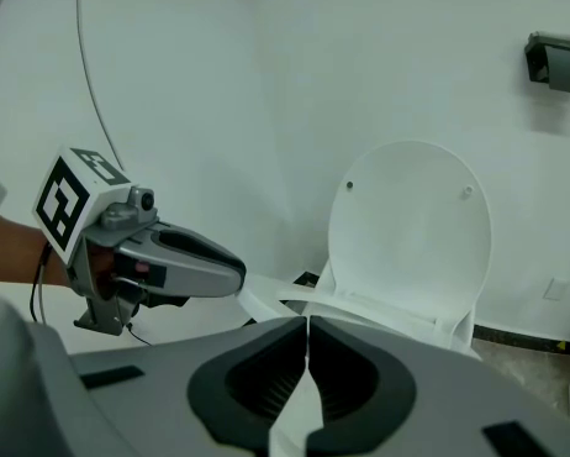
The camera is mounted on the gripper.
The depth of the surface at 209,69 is 638 mm.
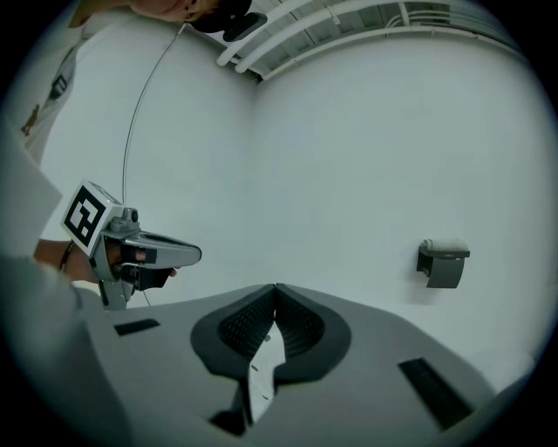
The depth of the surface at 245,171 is 1027 mm.
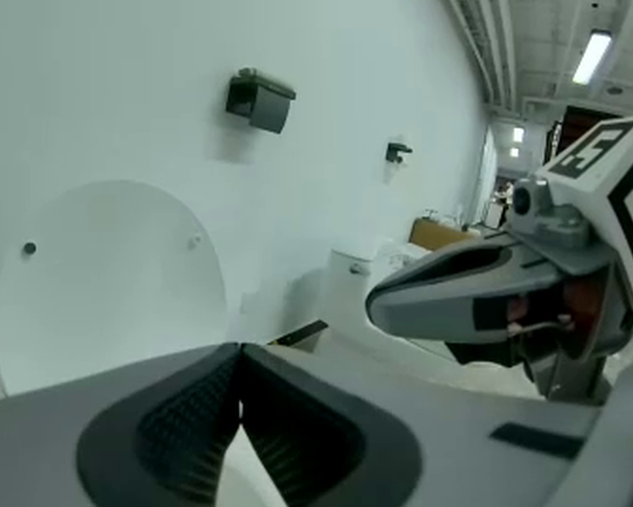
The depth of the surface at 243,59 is 679 mm.
